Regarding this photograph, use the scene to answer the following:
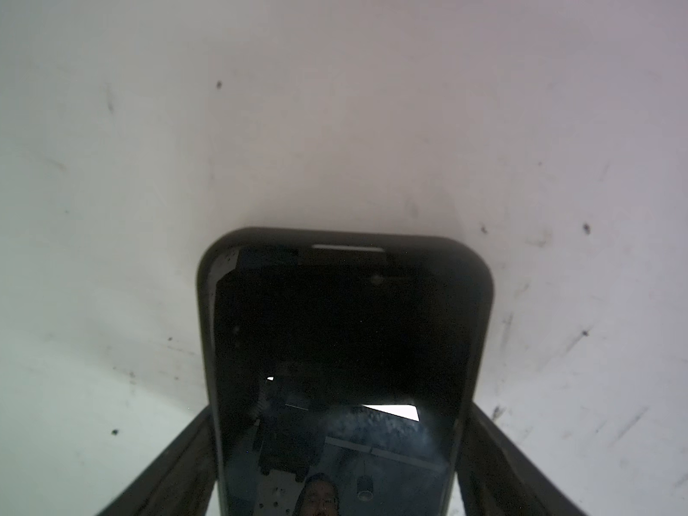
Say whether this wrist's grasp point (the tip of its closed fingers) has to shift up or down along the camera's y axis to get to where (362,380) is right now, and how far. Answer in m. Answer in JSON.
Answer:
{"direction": "up", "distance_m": 0.018}

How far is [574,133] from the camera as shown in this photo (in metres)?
0.072

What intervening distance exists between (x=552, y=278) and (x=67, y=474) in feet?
0.564

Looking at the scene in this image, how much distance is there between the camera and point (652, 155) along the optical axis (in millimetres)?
74

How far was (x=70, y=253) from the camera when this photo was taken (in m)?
0.079

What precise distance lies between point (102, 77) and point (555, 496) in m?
0.131

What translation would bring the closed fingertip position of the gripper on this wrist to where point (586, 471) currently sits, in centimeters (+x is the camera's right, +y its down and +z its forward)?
(8.9, 2.2, 1.1)

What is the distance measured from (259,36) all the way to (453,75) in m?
0.045

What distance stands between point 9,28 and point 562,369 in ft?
0.551

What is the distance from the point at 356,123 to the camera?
0.071 metres

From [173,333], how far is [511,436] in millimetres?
115

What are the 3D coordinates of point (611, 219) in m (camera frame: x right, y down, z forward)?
(0.072, -0.010, 0.079)

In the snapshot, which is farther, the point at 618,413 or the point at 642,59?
the point at 618,413

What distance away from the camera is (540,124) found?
72mm

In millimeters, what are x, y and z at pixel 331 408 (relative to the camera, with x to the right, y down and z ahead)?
(-4, 40, 83)

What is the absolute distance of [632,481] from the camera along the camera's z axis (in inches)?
4.23

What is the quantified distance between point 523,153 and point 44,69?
0.382 ft

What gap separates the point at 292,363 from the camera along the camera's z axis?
79mm

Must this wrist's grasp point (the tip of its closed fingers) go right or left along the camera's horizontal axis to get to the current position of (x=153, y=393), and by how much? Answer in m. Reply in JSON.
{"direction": "left", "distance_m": 0.059}

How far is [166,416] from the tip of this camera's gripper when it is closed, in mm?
57

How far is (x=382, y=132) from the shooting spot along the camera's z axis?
0.235ft

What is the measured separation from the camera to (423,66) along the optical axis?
68 mm

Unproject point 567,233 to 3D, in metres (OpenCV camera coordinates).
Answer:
(0.061, -0.006, 0.080)

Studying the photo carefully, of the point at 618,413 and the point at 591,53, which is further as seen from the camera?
the point at 618,413

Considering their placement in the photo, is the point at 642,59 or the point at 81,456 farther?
the point at 81,456
